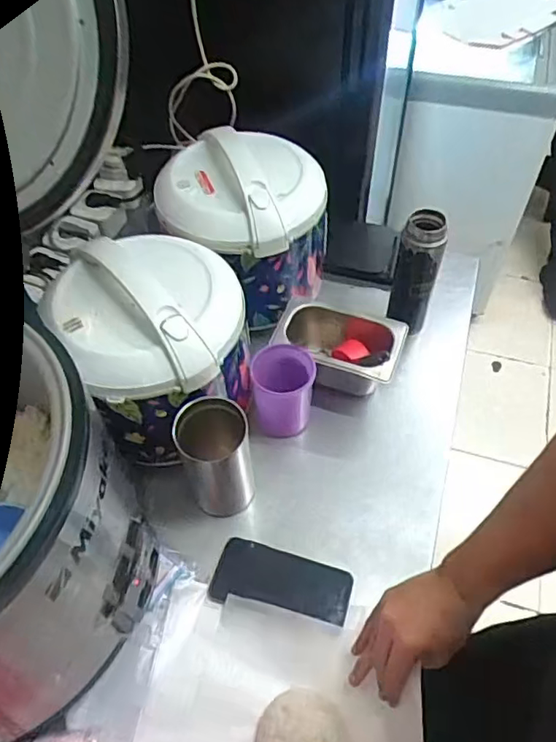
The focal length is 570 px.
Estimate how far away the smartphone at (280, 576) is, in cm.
69.5
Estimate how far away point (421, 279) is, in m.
0.835
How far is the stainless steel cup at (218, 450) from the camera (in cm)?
71.7
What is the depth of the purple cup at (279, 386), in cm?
80.2
